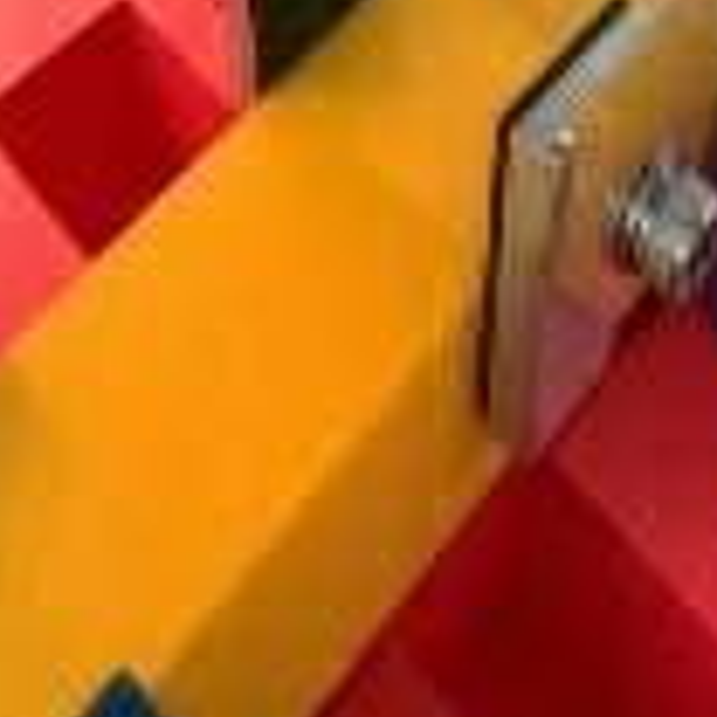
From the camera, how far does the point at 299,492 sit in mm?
113

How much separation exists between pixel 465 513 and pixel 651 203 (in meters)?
0.051

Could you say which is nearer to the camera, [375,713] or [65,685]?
[65,685]

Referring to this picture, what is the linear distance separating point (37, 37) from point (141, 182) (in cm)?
3.8

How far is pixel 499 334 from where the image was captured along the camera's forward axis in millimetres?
124

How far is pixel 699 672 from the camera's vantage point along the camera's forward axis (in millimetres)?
159

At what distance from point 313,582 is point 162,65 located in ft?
0.363

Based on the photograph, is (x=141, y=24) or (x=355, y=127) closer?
(x=355, y=127)

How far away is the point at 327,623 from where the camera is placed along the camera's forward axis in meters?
0.128

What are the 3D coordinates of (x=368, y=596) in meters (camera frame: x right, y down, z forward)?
(0.001, 0.023, 0.135)

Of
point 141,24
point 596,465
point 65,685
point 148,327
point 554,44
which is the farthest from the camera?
point 141,24

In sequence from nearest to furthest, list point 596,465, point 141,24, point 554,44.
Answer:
point 554,44 → point 596,465 → point 141,24

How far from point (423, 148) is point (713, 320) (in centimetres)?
6.6

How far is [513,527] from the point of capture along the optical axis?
180 millimetres

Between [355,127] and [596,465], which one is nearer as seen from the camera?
[355,127]

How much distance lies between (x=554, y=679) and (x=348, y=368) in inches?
3.65

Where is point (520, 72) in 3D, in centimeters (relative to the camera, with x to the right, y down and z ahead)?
(2.1, -2.7, 14.2)

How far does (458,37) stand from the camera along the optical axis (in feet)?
0.478

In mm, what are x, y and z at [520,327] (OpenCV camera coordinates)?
(18, -2, 121)

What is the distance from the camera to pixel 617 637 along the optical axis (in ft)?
0.566

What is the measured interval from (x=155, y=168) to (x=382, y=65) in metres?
0.099

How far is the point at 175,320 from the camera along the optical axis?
123mm

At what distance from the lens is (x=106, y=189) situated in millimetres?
226
